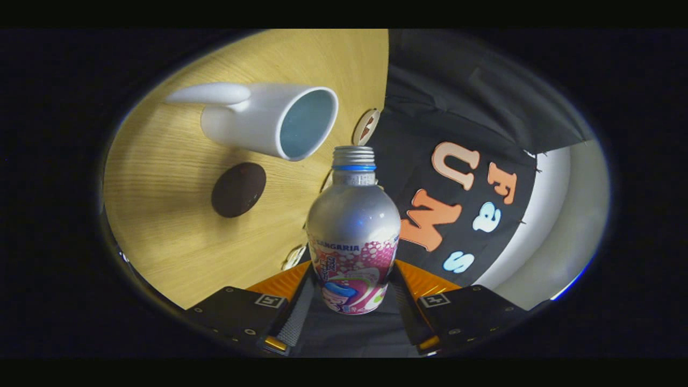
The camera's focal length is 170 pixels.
Measure how far the silver bottle located at (353,237) and the point at (380,258) are from each other. In inches, please. Just the number.
1.2
Give me the range from the camera to the silver bottle located at (353,237). In inches, please. Just the number.
3.9
Could you estimate how far the point at (348,162) is from the camera, in inches? Just the number.
4.2
From where the camera sits, does the point at (246,154) lie nearer than the point at (336,296)? (Y/N)
N
Camera-to-point at (325,207) range, in inches? Just the number.
4.2
Taking 2.5 inches as the threshold, is the point at (380,258) beyond it from the camera? (Y/N)
Y
